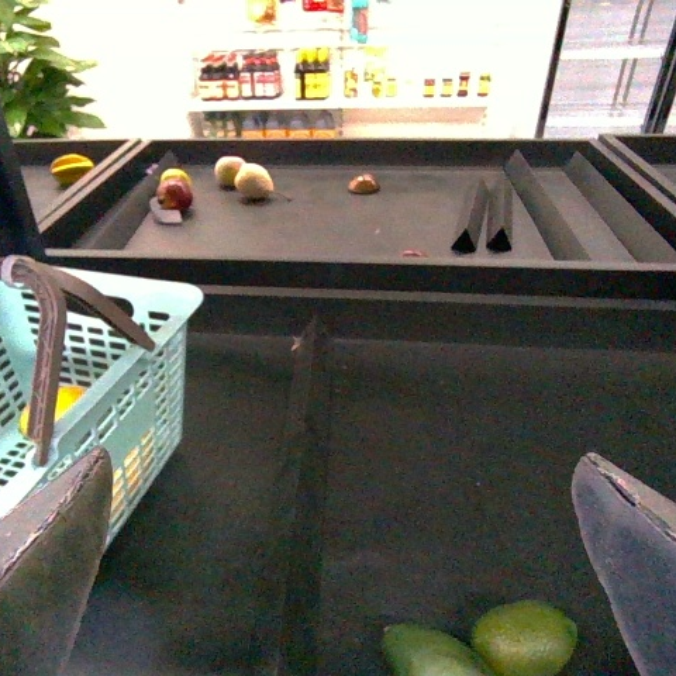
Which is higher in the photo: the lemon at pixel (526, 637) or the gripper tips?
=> In the photo, the gripper tips appear higher than the lemon at pixel (526, 637).
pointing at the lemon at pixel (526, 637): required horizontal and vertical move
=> Needs 164 mm right and 329 mm down to point at the lemon at pixel (526, 637).
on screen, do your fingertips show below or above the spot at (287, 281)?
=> The fingertips appear below the spot at (287, 281) in the camera image.
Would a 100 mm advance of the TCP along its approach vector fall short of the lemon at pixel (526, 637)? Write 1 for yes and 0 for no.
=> 1
